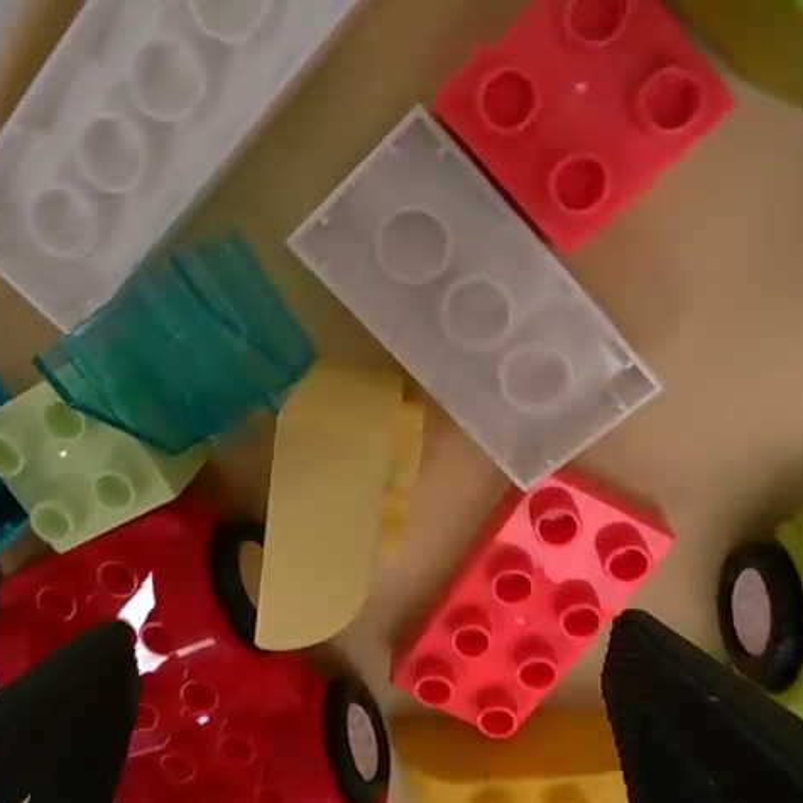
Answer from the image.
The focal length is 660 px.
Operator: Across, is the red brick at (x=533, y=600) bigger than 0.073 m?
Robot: no
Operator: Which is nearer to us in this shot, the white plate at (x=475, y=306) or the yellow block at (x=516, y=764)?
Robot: the white plate
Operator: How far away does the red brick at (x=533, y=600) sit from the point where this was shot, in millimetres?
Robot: 139 mm
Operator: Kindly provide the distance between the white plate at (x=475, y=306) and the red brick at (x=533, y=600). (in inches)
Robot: 2.5 in
